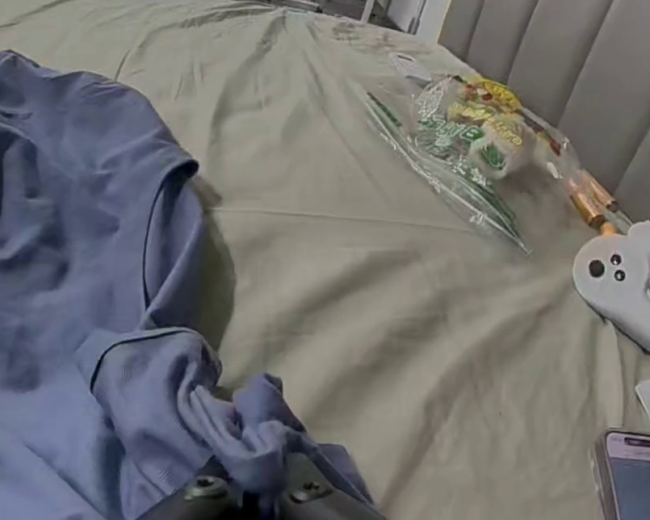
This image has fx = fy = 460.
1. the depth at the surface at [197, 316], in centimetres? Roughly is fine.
The camera is 23 cm from the surface at [197, 316].
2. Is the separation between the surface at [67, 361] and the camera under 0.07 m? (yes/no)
no
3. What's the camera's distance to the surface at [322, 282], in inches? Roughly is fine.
Around 11 in.
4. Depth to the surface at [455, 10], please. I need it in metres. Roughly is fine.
Somewhere near 0.90 m.
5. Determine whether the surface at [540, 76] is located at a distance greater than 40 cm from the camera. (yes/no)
yes
